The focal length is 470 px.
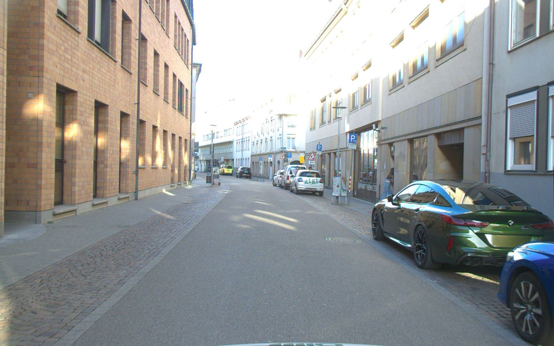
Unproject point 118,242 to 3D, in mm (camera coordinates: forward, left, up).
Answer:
(9311, 3257, -1386)

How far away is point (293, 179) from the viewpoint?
100 feet

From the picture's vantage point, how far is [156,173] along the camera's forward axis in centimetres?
2503

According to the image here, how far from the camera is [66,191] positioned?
13.6 m

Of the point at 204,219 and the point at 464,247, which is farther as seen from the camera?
the point at 204,219

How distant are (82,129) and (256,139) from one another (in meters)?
61.1

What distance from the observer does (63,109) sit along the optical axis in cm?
1349

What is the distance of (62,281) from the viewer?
20.8 ft

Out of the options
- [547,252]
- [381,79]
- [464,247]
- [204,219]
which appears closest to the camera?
[547,252]

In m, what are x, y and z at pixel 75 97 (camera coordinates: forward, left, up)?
(13.56, 6.01, 2.03)

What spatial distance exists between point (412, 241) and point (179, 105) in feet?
90.3

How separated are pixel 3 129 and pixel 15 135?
236 centimetres

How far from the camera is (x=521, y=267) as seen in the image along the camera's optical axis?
469cm

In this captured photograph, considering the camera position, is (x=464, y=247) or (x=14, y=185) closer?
(x=464, y=247)

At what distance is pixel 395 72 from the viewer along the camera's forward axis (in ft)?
71.0

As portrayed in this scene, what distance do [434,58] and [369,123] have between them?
10.4 metres

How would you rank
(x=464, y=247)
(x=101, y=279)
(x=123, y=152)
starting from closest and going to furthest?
(x=101, y=279), (x=464, y=247), (x=123, y=152)

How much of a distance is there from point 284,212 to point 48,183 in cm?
691

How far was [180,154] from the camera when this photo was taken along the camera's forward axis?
3451 cm

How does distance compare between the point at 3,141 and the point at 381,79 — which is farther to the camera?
the point at 381,79

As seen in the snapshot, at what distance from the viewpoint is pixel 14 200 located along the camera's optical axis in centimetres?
1117

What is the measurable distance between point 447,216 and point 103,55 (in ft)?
42.6

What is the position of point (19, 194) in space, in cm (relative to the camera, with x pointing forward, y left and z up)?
(1128, 636, -56)
